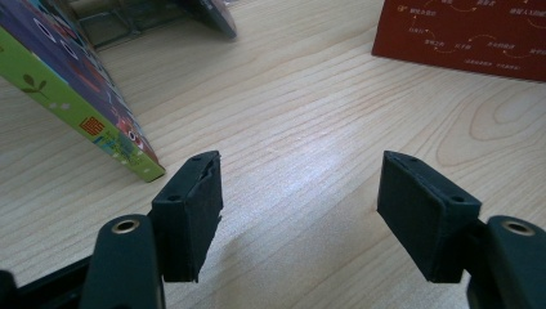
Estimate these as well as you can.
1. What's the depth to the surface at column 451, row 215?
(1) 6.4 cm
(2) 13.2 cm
1
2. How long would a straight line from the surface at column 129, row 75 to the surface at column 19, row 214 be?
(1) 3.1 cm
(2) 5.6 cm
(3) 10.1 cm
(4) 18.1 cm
3
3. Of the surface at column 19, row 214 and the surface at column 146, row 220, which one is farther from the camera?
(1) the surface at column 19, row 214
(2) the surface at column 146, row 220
1
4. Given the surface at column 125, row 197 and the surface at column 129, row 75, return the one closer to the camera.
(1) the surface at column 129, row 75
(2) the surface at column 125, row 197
2
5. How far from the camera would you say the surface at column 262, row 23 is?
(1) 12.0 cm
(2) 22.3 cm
2
